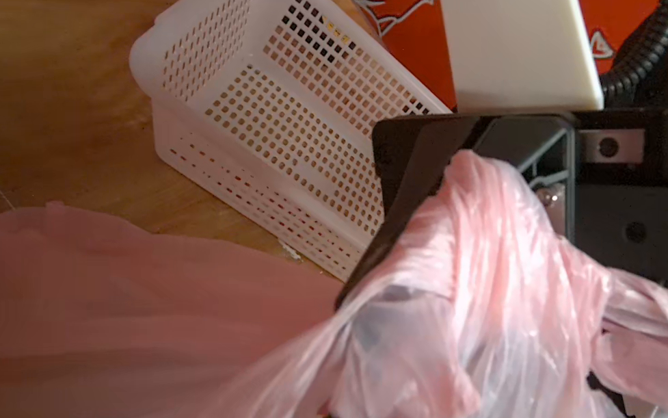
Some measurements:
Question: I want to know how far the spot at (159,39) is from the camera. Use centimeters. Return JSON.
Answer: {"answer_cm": 38}

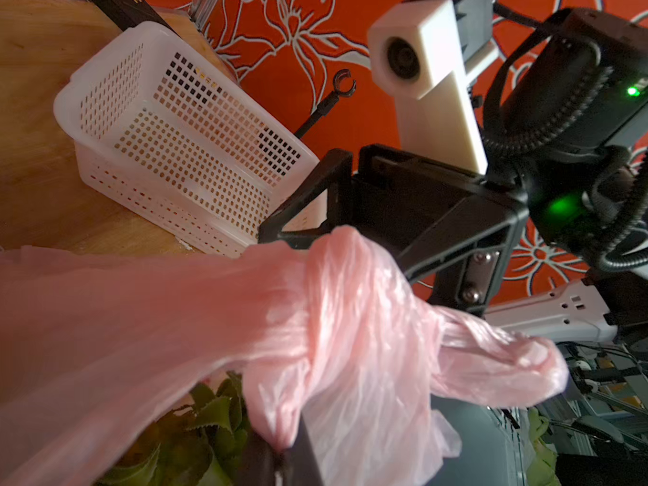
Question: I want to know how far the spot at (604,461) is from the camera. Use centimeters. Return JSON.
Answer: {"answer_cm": 138}

